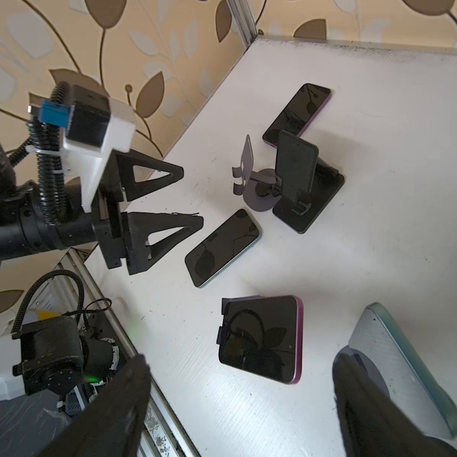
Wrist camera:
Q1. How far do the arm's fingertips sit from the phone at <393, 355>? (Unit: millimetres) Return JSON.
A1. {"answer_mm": 123}

